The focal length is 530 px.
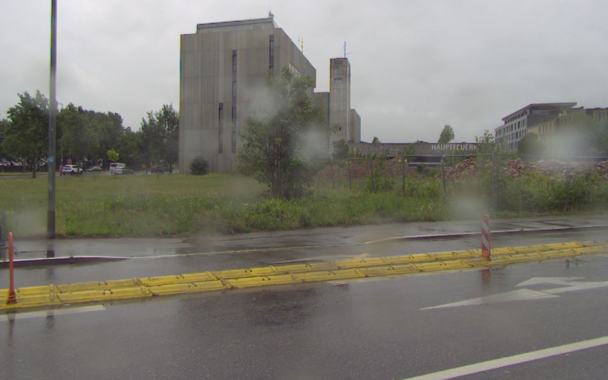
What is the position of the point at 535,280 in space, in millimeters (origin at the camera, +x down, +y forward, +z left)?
(1344, 8796, -3562)

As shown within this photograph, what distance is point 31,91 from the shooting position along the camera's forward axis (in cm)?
6153

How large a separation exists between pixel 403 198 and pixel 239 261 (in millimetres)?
8755

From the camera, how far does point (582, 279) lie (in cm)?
758

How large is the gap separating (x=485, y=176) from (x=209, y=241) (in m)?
10.5

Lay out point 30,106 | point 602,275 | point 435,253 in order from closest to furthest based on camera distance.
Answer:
1. point 602,275
2. point 435,253
3. point 30,106

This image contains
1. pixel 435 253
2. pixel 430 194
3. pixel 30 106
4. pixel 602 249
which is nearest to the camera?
pixel 435 253

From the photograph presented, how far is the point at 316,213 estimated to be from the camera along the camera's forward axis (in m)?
14.1

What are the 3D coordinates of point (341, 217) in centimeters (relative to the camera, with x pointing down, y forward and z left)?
(71, 1430, -94)

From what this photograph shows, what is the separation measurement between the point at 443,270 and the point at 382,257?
1099 millimetres

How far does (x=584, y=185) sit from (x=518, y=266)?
13.6 metres

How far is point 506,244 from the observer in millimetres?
10503

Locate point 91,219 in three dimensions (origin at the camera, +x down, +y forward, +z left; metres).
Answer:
(0.66, 11.91, 4.97)

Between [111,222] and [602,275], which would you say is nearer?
[602,275]

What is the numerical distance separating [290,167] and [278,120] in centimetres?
196

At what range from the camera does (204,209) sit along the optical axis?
1391cm

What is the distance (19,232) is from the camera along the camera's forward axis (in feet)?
32.6

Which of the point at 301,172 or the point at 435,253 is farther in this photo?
the point at 301,172

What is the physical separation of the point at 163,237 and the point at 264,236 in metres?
2.72

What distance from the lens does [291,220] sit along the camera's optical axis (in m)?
13.3

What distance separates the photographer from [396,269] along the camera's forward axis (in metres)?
8.17

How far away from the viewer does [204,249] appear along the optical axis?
39.9 feet

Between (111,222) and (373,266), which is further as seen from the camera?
(111,222)
